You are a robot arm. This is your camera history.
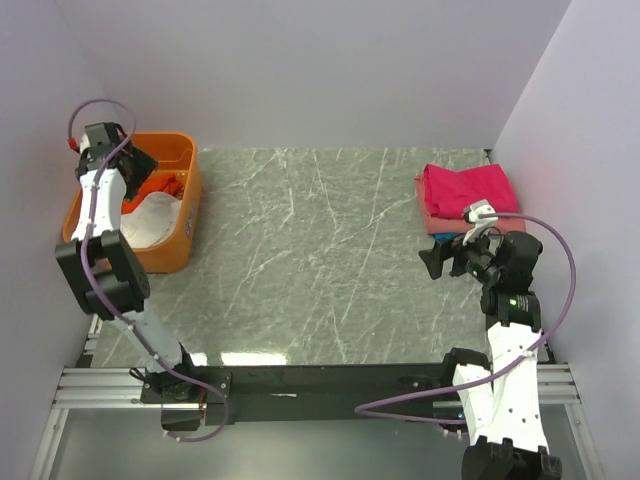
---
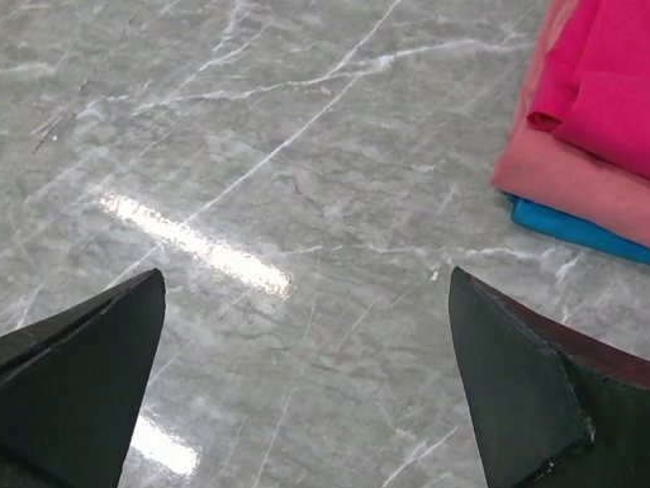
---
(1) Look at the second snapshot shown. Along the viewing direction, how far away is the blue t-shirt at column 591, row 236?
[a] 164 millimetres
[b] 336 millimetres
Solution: [b] 336 millimetres
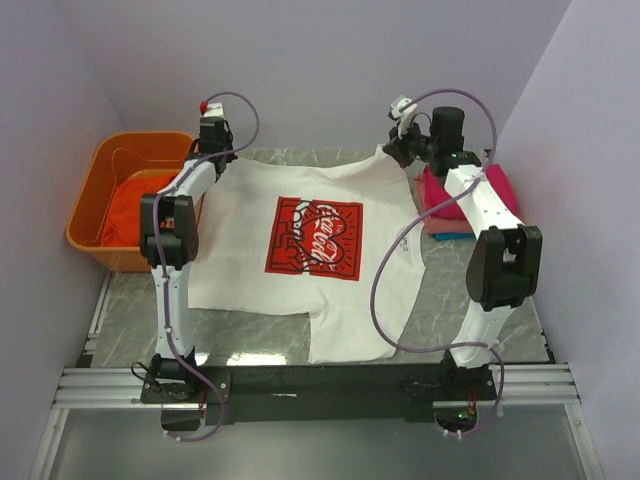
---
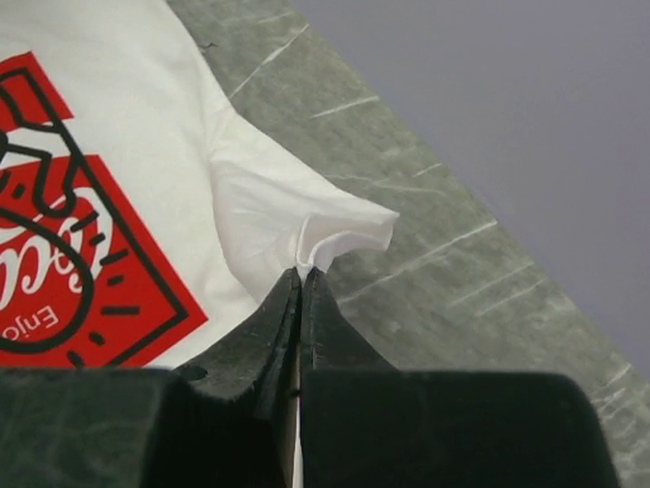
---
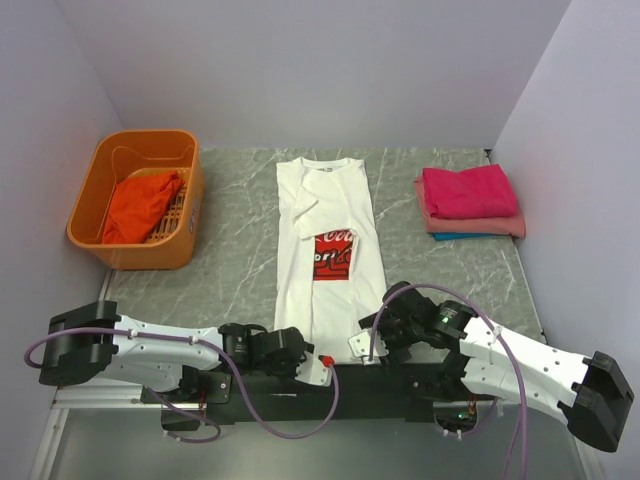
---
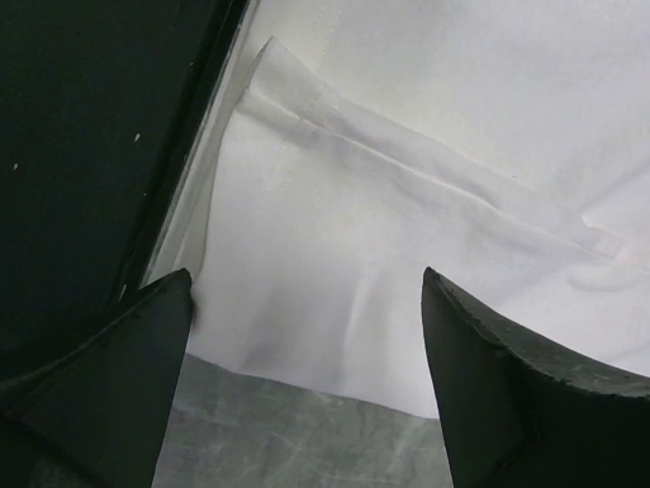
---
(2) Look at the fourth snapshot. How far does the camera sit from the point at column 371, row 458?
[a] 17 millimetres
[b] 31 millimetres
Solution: [b] 31 millimetres
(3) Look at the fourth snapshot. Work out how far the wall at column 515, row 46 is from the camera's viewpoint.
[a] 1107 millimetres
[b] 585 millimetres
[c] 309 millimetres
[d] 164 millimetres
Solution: [c] 309 millimetres
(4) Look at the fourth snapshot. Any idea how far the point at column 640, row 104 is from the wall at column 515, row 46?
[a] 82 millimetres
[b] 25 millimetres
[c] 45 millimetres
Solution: [a] 82 millimetres
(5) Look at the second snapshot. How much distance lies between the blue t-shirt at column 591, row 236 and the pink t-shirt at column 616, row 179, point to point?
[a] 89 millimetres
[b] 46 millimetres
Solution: [b] 46 millimetres
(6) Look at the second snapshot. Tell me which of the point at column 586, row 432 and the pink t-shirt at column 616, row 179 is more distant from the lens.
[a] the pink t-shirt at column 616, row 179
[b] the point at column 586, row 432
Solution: [a] the pink t-shirt at column 616, row 179
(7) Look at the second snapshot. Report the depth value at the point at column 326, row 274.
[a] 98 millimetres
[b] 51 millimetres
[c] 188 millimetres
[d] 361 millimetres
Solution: [d] 361 millimetres
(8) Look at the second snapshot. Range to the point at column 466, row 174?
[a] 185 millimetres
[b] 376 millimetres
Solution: [b] 376 millimetres
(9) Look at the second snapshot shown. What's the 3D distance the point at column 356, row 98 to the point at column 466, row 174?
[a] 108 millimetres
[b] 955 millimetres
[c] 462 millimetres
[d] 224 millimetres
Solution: [a] 108 millimetres
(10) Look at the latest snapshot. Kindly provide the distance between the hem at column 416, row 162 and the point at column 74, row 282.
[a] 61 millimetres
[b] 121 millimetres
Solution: [b] 121 millimetres
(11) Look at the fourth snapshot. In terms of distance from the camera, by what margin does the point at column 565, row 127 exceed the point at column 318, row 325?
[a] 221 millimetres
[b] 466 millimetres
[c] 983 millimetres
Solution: [a] 221 millimetres
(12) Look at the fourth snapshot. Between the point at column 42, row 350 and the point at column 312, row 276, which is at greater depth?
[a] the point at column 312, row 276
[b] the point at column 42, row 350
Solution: [b] the point at column 42, row 350
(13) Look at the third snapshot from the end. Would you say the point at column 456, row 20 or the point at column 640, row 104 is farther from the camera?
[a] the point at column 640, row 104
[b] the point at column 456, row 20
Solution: [b] the point at column 456, row 20
